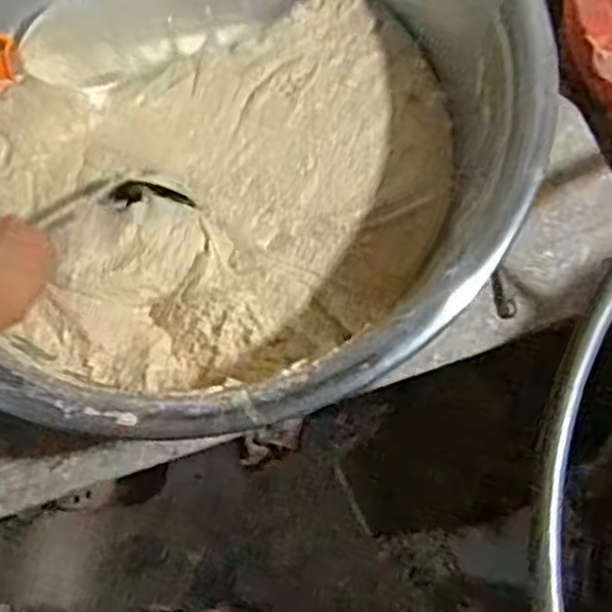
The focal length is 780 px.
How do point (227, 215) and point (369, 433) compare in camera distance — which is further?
point (369, 433)

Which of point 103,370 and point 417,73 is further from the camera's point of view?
point 417,73

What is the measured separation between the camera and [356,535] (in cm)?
132.2

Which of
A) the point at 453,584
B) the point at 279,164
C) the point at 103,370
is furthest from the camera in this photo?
the point at 453,584

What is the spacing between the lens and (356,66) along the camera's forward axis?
2.582ft

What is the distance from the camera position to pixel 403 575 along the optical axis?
128.9cm

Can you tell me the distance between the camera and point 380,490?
1.31m

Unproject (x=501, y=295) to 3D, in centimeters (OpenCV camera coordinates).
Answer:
(18.5, -0.9, 75.2)

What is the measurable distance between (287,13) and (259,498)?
82.5cm

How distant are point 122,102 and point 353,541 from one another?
0.84 m

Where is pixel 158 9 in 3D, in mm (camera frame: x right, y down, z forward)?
(-150, -299, 799)

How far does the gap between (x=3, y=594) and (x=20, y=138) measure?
0.86 m

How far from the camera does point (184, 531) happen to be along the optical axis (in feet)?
4.34

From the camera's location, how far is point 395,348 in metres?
0.57

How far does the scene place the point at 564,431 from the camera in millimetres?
526

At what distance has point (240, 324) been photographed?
2.312 feet

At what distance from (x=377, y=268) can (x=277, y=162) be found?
0.14 meters

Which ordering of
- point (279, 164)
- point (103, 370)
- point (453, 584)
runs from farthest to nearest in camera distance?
point (453, 584)
point (279, 164)
point (103, 370)

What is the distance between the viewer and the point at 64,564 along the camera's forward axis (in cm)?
130.0

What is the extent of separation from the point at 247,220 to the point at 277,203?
3.3cm

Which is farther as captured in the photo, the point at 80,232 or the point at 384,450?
the point at 384,450

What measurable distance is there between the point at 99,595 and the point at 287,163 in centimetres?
88.6

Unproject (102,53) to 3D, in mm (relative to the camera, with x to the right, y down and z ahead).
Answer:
(-210, -259, 810)
